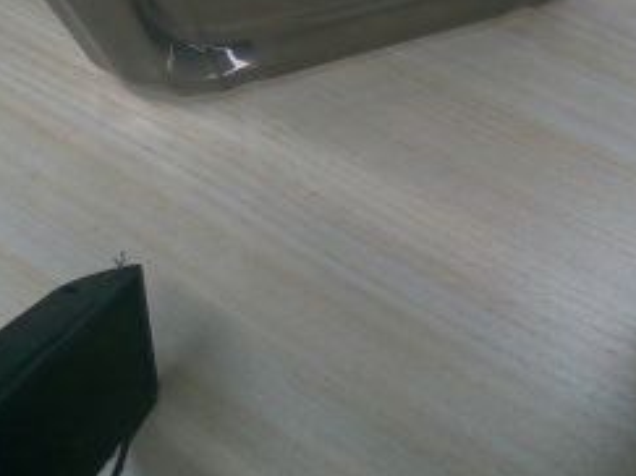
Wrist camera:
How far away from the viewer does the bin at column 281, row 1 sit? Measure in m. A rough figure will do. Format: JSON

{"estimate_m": 0.14}

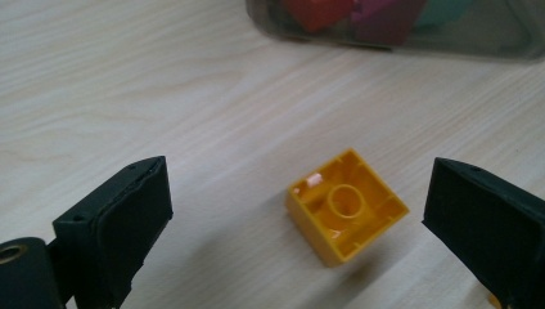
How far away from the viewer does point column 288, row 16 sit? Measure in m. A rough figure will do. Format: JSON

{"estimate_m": 0.16}

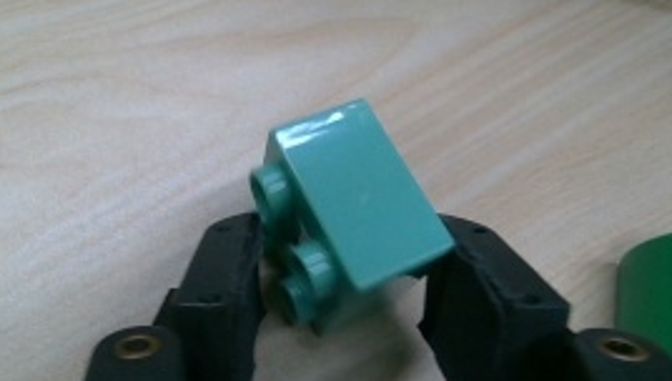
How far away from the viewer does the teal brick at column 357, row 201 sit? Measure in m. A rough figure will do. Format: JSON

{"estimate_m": 0.09}

